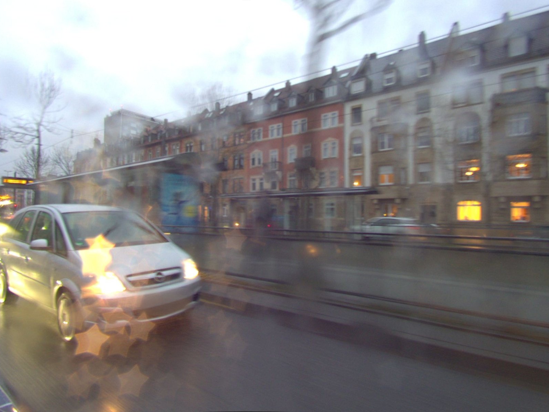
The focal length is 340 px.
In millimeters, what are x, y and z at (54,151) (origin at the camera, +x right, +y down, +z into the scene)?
(-25147, -6054, 37349)

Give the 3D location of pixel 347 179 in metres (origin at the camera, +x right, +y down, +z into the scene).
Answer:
(8.37, -2.95, 40.07)

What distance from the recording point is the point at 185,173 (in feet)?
28.0

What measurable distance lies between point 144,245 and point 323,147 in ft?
126

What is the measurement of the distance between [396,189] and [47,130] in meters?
30.7

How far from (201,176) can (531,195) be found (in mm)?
31495

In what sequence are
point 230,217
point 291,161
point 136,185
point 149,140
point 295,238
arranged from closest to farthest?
1. point 295,238
2. point 136,185
3. point 230,217
4. point 291,161
5. point 149,140

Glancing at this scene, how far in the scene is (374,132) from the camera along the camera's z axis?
37399mm

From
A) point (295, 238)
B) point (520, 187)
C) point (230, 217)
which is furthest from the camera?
point (520, 187)

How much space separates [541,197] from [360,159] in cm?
1599

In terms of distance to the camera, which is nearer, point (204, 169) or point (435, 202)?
point (204, 169)

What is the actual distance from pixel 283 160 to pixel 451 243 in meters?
32.3

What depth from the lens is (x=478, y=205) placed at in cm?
3257

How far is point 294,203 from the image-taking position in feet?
146

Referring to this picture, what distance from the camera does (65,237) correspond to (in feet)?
21.2

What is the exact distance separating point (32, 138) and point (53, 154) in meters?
27.8

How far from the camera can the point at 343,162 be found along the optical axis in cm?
4040

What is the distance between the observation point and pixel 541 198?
29563 millimetres

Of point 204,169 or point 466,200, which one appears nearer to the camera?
point 204,169

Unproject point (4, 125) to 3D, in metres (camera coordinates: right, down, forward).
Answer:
(-11.94, -3.45, 14.29)

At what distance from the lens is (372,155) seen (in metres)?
37.5

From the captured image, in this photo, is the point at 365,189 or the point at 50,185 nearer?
the point at 50,185

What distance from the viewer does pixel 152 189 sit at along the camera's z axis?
784 centimetres
